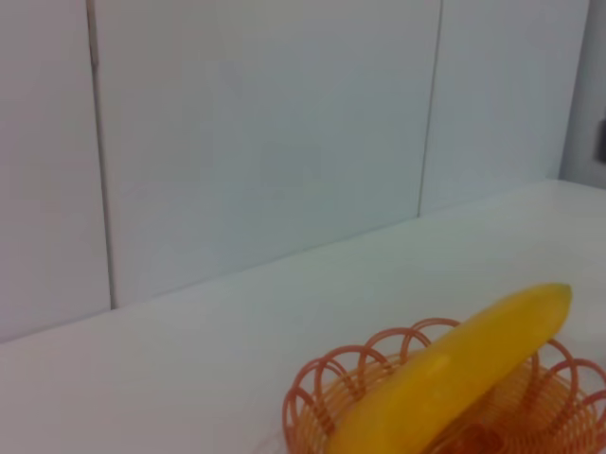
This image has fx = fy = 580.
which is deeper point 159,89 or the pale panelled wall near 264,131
pale panelled wall near 264,131
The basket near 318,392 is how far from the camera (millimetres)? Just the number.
291
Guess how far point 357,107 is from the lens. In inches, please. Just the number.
22.2
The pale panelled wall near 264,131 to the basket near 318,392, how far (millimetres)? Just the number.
265
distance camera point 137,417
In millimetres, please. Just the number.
328
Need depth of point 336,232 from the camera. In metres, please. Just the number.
0.603
